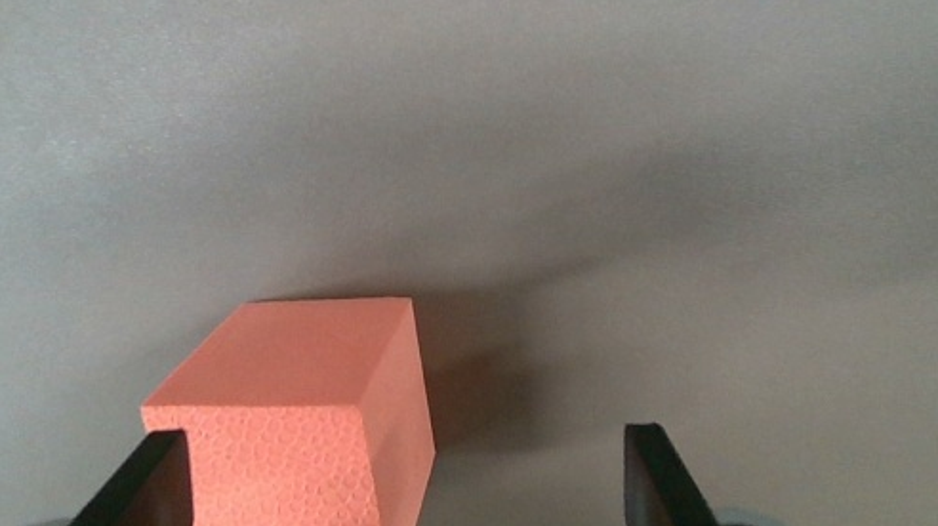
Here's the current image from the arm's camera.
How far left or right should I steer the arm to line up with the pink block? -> My estimate is 2.9 centimetres to the left.
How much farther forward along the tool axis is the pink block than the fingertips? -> Roughly 2.0 centimetres.
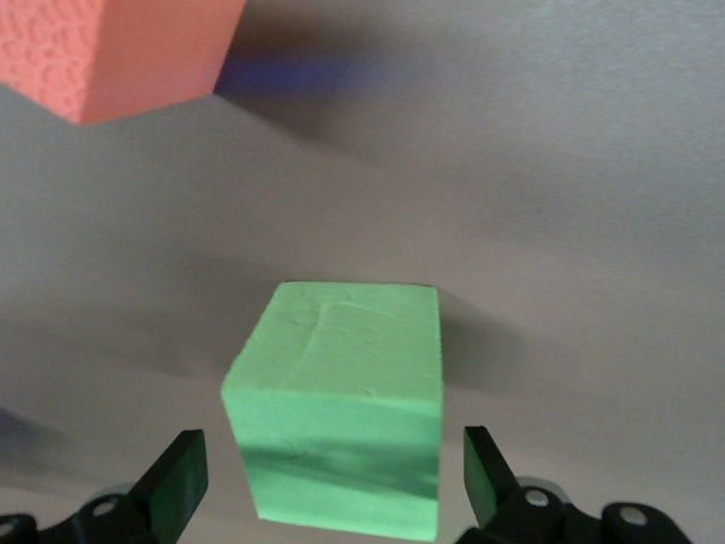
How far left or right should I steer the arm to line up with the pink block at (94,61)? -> My estimate is 4.0 centimetres to the left.
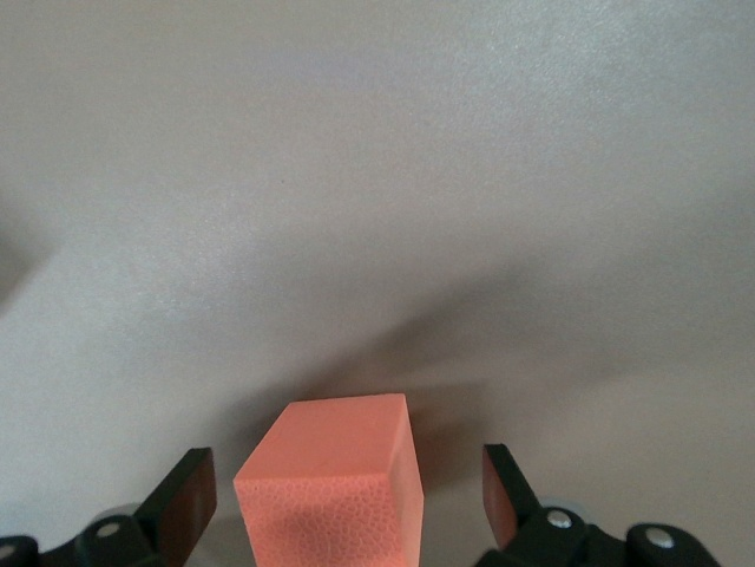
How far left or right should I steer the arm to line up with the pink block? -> My estimate is 0.8 centimetres to the left.
